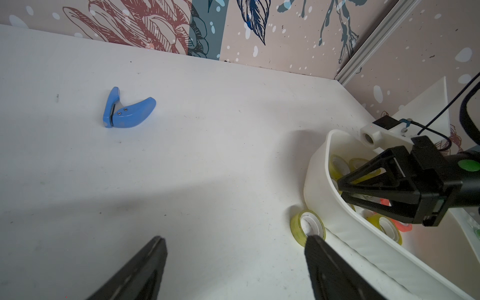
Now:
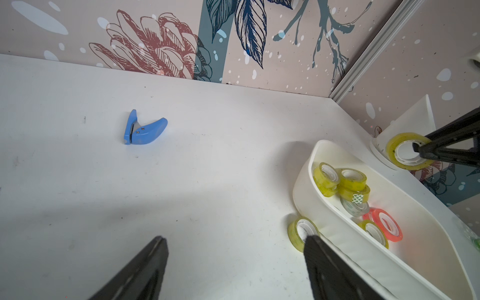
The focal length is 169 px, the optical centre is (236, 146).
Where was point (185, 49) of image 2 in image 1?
[177, 19]
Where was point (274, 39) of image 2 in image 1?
[279, 10]
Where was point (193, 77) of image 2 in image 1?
[187, 53]
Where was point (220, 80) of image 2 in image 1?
[218, 57]
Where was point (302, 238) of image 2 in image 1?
[305, 231]
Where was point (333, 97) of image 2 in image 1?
[339, 79]
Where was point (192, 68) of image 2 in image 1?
[186, 42]
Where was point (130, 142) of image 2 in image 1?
[111, 124]
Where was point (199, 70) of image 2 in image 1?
[194, 44]
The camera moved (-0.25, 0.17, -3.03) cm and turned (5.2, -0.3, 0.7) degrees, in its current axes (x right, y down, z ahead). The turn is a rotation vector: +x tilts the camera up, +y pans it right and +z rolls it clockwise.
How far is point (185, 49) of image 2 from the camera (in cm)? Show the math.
Same point in image 1: (177, 19)
Lens distortion: small, but non-square pixels can throw off triangulation
Estimated depth ≈ 42.8 cm
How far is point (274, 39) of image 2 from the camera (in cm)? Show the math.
Same point in image 1: (279, 10)
Lens distortion: small, but non-square pixels can throw off triangulation
Estimated depth ≈ 51.6 cm
